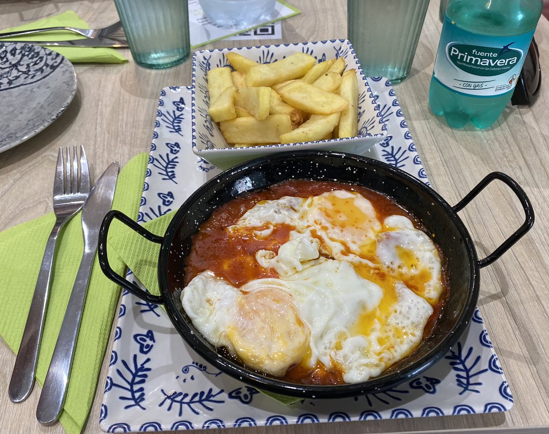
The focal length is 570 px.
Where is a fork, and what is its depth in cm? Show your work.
Location: (37, 310)
Edge pixels: (15, 400), (81, 145)
Size in pixels = sqrt((81 - 15)**2 + (400 - 145)**2) = 263 px
Real size ~ 17.1 cm
Depth = focal length * real size / size in pixels = 570 * 17.1 / 263 = 37.1 cm
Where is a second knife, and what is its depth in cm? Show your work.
Location: (76, 298)
Edge pixels: (45, 421), (110, 164)
Size in pixels = sqrt((110 - 45)**2 + (421 - 164)**2) = 265 px
Real size ~ 16.5 cm
Depth = focal length * real size / size in pixels = 570 * 16.5 / 265 = 35.5 cm
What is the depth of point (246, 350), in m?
0.309
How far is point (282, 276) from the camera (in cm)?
34.2
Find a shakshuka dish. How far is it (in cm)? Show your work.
Location: (315, 280)
Edge pixels: (185, 274), (447, 289)
Size in pixels = sqrt((447 - 185)**2 + (289 - 274)**2) = 262 px
Real size ~ 15.5 cm
Depth = focal length * real size / size in pixels = 570 * 15.5 / 262 = 33.7 cm
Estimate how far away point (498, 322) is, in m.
0.358
